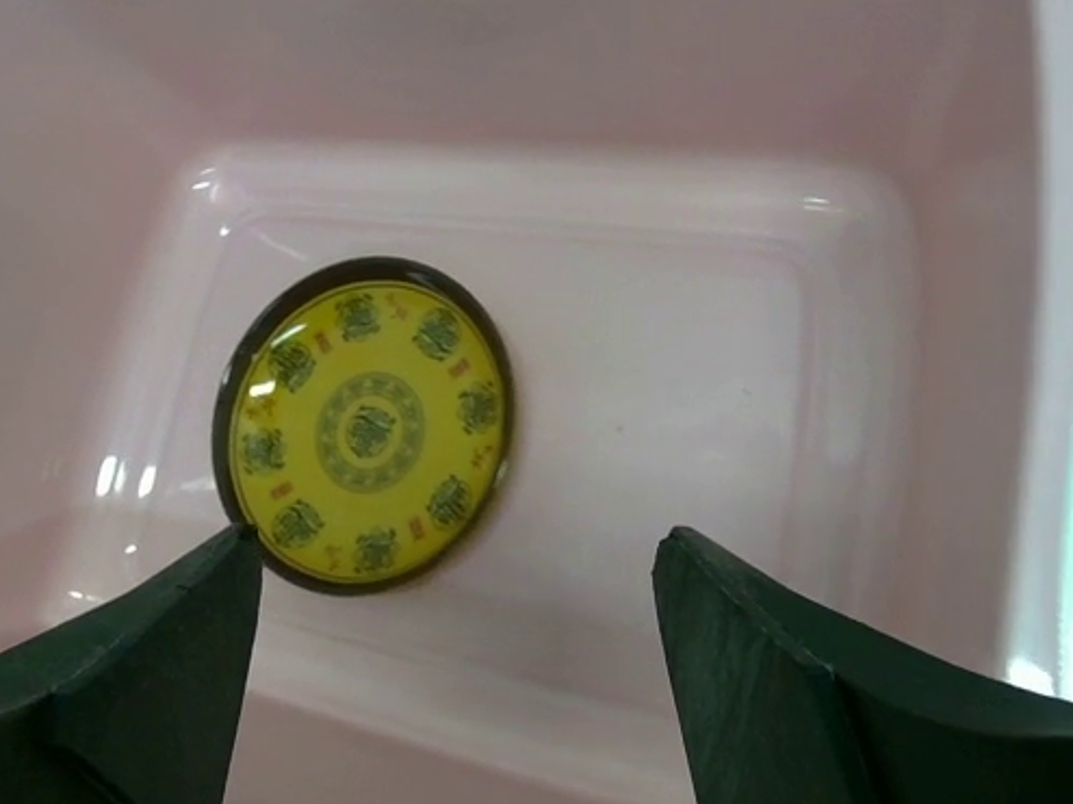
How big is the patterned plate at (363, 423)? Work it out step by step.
Physical size ≈ 14.2 cm
Edges: (260, 527), (480, 308)
Size in pixels = √((480 − 260)² + (527 − 308)²) = 310 px
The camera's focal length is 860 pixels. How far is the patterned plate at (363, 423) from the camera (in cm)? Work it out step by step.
Distance = focal length × physical size / size in pixels = 860 × 14.2 / 310 = 39.4 cm
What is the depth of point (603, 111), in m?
0.357
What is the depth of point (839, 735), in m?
0.078
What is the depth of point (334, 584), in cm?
37.1
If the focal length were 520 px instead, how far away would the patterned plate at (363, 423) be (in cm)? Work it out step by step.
Distance = focal length × physical size / size in pixels = 520 × 14.2 / 310 = 23.8 cm
